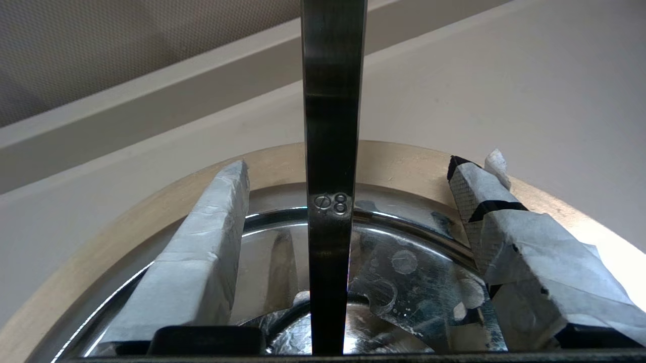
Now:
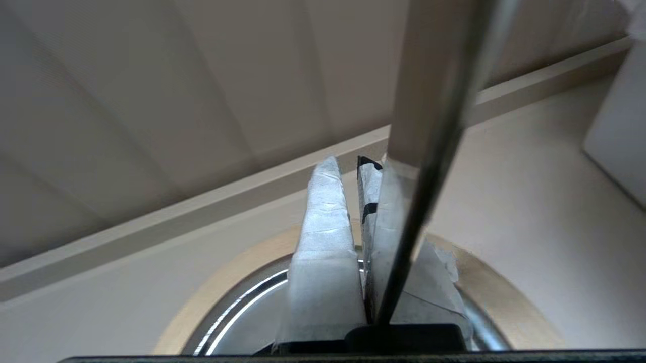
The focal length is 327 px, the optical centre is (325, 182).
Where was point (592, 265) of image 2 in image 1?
out of view
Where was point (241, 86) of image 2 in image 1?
out of view
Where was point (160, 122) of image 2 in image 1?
out of view
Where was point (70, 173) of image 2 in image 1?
out of view
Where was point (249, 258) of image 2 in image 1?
[156, 207]
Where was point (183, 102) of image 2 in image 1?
out of view
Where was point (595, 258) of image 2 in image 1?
out of view
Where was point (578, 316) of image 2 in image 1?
out of view
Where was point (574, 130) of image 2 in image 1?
out of view
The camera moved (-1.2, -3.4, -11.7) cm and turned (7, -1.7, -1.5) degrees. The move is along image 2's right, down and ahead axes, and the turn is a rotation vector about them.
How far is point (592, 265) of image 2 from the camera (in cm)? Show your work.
In image 1: out of view, so can't triangulate
Depth ≈ 23.5 cm
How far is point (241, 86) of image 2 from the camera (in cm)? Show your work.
In image 1: out of view, so can't triangulate
Depth ≈ 25.2 cm
